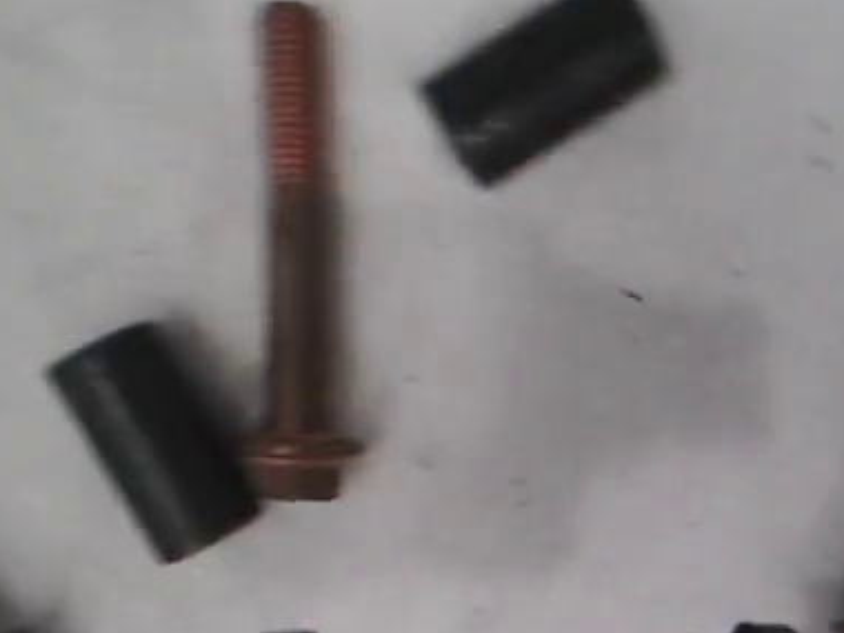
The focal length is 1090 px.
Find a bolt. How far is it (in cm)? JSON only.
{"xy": [289, 260], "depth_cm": 16.8}
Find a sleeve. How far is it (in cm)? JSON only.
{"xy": [154, 443], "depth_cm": 16.3}
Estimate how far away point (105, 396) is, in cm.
16.2
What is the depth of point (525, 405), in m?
0.18
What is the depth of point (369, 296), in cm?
17.7
